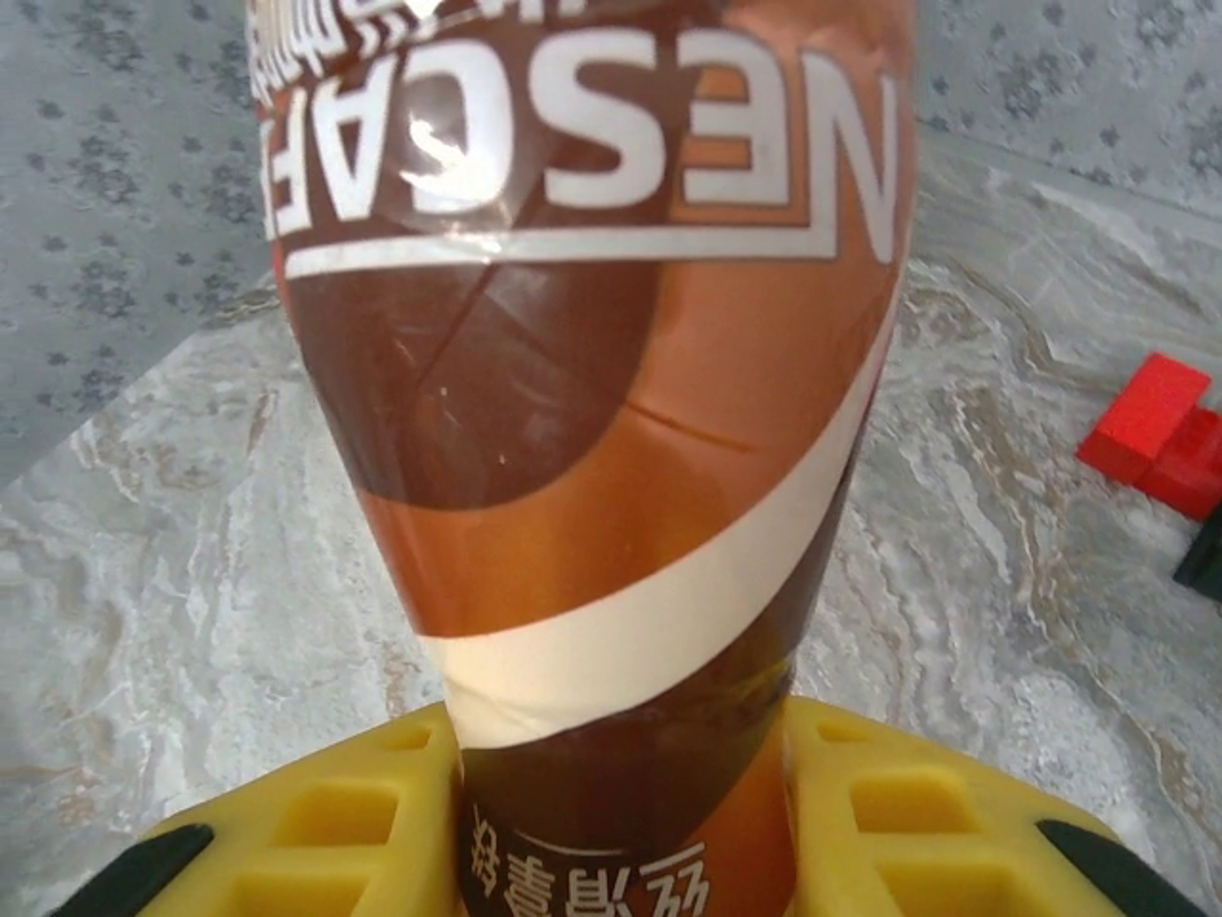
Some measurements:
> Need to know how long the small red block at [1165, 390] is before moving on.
0.065 metres
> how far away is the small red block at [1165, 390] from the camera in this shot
0.366 metres
